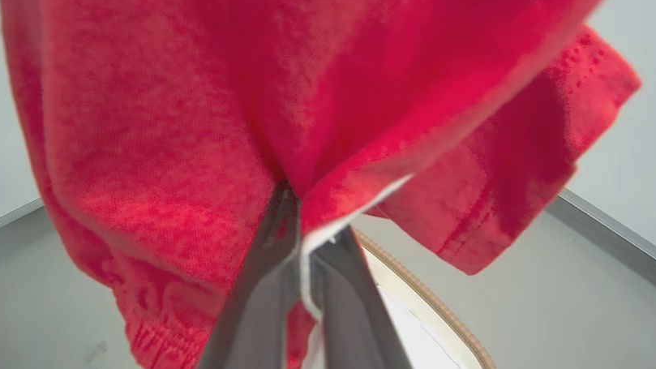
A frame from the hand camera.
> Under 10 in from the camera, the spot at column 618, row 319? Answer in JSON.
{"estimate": false}
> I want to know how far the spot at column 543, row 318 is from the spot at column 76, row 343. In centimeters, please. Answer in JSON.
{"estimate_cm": 62.3}
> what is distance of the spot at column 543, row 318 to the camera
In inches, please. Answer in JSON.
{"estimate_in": 23.0}
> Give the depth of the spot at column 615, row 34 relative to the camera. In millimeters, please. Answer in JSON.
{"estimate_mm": 466}
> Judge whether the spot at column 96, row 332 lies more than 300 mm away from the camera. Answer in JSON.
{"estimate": true}
